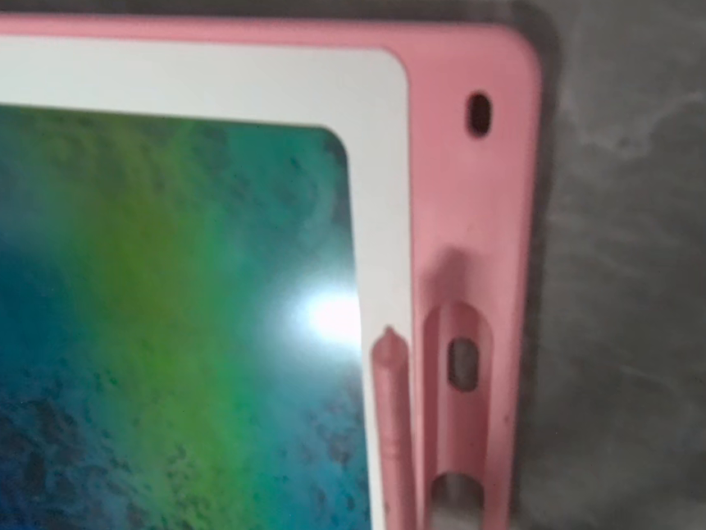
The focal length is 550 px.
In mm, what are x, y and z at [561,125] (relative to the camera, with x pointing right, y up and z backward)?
(27, 16, -70)

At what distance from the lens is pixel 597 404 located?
0.08m

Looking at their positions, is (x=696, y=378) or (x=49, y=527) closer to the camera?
(x=696, y=378)

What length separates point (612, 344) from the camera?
75mm

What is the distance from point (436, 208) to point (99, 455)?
9.0cm

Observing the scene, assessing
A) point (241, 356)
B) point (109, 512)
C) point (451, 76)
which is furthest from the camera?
point (109, 512)

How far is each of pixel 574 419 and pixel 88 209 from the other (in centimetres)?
8.5

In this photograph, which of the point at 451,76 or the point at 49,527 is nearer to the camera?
the point at 451,76

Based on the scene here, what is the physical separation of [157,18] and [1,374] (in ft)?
0.26

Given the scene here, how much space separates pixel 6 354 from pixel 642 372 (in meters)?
0.12

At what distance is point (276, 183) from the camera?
0.08 metres

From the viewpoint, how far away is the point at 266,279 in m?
0.09

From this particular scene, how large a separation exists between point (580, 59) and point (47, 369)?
0.11 metres

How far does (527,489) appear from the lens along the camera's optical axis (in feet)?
0.29

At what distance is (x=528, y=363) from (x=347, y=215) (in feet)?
0.11

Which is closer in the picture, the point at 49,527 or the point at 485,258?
the point at 485,258

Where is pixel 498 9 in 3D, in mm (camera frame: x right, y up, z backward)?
(18, 28, -68)

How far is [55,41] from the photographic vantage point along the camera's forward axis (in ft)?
0.29

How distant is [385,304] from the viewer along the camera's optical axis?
0.08 metres

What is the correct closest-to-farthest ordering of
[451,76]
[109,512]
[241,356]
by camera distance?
[451,76] → [241,356] → [109,512]

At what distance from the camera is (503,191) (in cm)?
7.2

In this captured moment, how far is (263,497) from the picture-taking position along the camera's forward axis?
0.348 ft

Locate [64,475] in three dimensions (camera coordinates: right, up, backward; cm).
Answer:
(-6.3, -4.4, -12.7)
